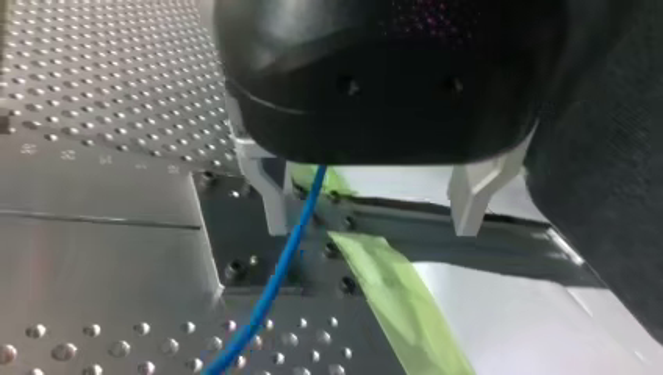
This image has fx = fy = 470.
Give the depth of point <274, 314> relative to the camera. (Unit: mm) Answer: It's 250mm away.
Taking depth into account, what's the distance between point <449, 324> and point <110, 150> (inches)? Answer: It's about 9.5in.
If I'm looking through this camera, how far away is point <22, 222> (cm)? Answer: It's roughly 22.7cm from the lens.
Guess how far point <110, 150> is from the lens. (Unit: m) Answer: I'd say 0.297m.
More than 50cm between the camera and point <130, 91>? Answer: No
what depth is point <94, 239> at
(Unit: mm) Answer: 238mm, roughly.
